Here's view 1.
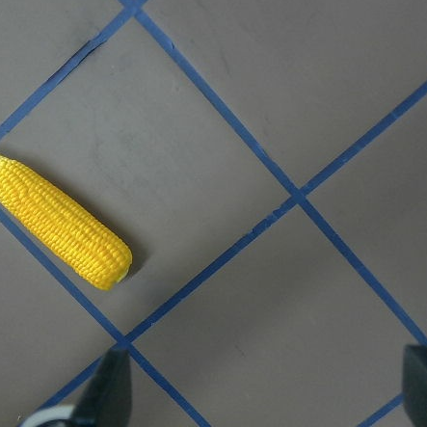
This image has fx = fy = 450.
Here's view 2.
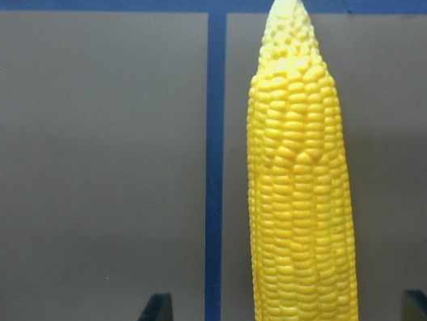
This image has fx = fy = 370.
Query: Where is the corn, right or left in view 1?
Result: left
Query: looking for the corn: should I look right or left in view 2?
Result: right
